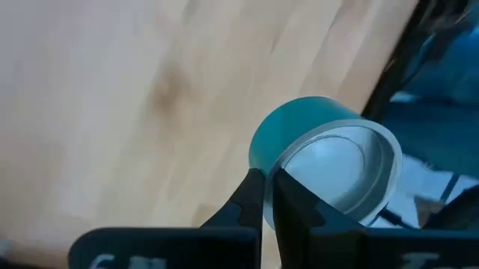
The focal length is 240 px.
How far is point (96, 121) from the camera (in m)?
0.218
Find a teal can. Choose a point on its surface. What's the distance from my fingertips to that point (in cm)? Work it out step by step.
Where the fingertips would meet: pixel (264, 179), depth ≈ 11.0 cm
Teal can: pixel (334, 149), depth ≈ 12.1 cm
Ahead = object depth - fingertip depth = 12.1 - 11.0 = 1.1 cm
Right of the fingertips ≈ 3.6 cm
Down from the fingertips ≈ -1.3 cm
Straight-line distance = √(ahead² + right² + down²) = √(1.1² + 3.6² + (-1.3)²) = 4.0 cm
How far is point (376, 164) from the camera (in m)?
0.126
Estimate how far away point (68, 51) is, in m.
0.200
